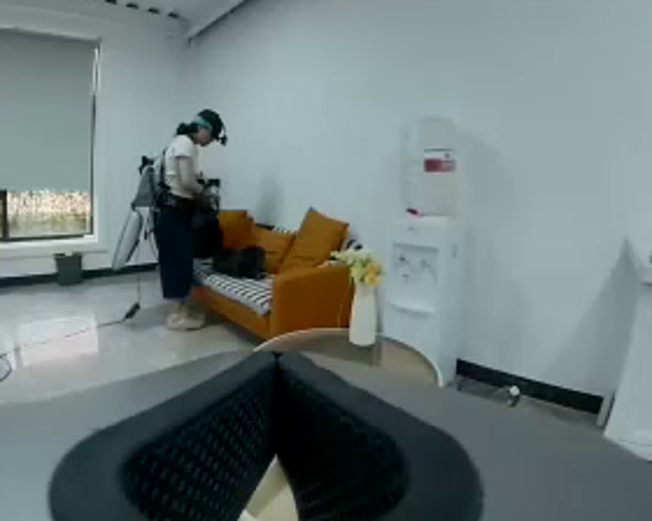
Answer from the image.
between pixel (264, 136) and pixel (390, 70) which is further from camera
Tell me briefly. pixel (264, 136)
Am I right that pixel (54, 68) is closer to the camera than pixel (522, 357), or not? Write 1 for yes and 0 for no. 0
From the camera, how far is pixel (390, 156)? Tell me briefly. I'd say 6.5 feet.
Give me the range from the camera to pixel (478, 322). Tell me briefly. The camera is 5.9 feet from pixel (478, 322).
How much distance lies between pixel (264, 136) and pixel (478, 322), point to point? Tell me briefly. Approximately 6.8 feet.
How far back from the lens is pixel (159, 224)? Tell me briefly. That's 6.9 feet.
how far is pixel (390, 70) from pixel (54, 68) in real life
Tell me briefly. Approximately 10.9 feet.
